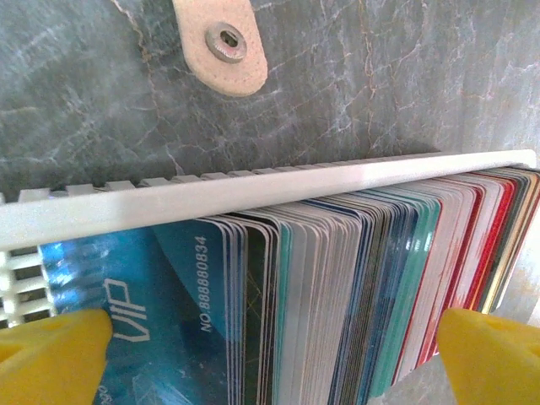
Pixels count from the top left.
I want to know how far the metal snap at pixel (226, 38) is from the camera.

7.8 centimeters

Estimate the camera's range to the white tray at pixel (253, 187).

7.4 centimeters

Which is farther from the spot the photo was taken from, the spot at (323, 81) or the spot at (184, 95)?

The spot at (323, 81)

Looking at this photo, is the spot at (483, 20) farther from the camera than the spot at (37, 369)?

Yes

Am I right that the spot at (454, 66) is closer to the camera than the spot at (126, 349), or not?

No

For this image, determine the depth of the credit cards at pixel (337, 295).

8.9 centimeters

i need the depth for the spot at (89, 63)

8.3 centimeters

